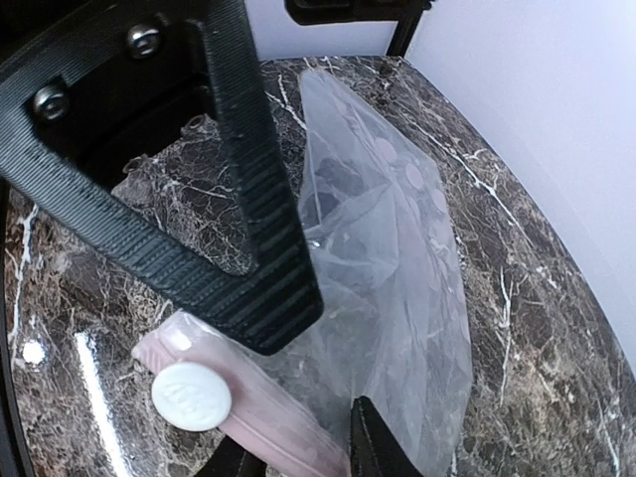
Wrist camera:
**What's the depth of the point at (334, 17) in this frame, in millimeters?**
Close to 100 millimeters.

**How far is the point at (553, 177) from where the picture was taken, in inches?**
It's 17.7 inches away.

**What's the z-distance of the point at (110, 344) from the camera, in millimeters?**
It's 246 millimeters away.

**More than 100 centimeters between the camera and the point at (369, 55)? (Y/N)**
N

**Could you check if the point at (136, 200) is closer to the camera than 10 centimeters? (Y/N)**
N

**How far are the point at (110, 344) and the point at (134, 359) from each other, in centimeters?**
approx 2.6 centimeters

